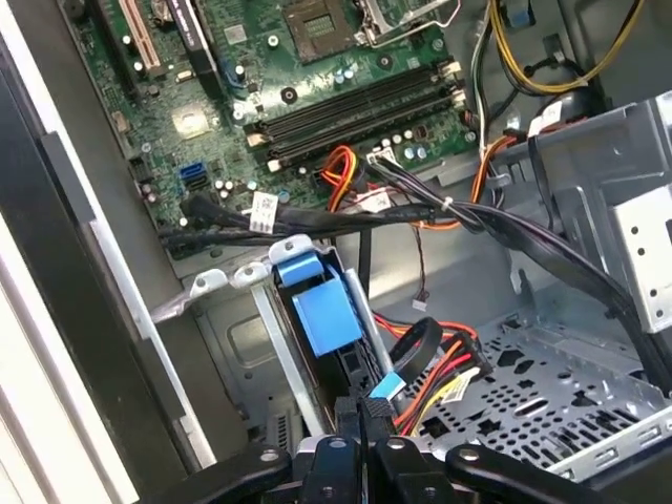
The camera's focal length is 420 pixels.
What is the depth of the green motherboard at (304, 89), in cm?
28.6
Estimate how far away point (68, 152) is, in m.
0.139
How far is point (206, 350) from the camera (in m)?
0.301
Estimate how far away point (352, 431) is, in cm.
12.9
